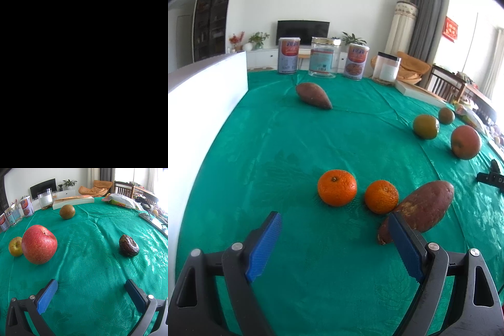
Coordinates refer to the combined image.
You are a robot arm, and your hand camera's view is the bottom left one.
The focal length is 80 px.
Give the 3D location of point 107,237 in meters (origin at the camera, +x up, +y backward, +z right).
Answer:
(0.031, -0.167, 0.051)

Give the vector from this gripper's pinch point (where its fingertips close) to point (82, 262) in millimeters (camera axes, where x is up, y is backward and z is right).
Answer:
(27, -7, -15)

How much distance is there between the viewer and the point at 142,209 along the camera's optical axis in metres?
0.273

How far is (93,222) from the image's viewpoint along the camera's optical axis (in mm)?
212

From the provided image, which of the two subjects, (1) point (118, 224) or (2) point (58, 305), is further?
(1) point (118, 224)

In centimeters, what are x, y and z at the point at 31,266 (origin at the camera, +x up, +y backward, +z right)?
(-2.6, -13.6, -10.8)

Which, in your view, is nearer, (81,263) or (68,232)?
(81,263)

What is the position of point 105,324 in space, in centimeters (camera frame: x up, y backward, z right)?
(-9.3, -6.8, 2.5)

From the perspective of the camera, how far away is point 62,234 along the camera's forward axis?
0.188 m

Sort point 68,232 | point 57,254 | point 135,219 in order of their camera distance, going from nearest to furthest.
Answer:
point 57,254
point 68,232
point 135,219

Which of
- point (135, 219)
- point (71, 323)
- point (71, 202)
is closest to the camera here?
point (71, 323)

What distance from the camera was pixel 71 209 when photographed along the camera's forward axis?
21.0cm

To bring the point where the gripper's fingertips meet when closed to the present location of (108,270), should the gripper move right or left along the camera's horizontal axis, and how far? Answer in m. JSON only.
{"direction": "right", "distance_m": 0.025}

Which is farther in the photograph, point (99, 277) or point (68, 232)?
point (68, 232)

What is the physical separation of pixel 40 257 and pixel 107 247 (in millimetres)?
119

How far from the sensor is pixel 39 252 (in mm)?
100

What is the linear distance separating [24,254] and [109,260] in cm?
14.5

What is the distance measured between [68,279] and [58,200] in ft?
1.386

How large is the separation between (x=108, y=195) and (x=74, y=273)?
1.242ft

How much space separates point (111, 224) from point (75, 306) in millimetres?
208

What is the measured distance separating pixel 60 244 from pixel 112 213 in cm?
22.0

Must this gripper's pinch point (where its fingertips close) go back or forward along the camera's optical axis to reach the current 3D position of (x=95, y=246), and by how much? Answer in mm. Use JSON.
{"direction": "forward", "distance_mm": 28}

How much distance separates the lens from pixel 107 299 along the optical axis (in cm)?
9.1

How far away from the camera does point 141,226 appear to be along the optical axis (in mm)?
201

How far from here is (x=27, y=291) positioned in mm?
102

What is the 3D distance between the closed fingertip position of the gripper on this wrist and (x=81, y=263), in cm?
3.0

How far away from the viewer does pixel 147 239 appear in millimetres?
160
